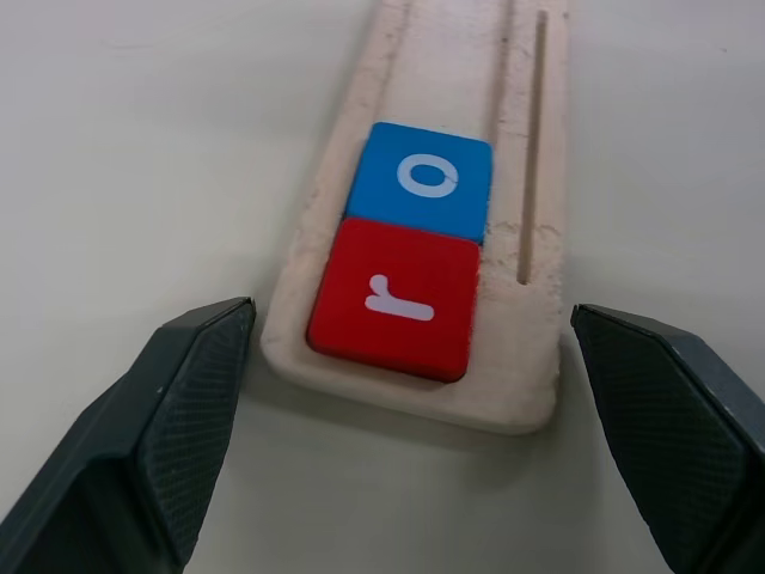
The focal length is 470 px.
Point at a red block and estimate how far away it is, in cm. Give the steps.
Pixel: (397, 292)
Edges: (323, 280), (472, 315)
Size in the image = √((472 − 323)² + (315 − 280)²) = 153 px
Real size ≈ 2.9 cm
Distance from the camera = focal length × real size ÷ size in the image = 470 × 2.9 ÷ 153 = 8.9 cm
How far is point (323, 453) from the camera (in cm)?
9.0
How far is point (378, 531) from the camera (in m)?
0.083
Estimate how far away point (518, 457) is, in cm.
9.1
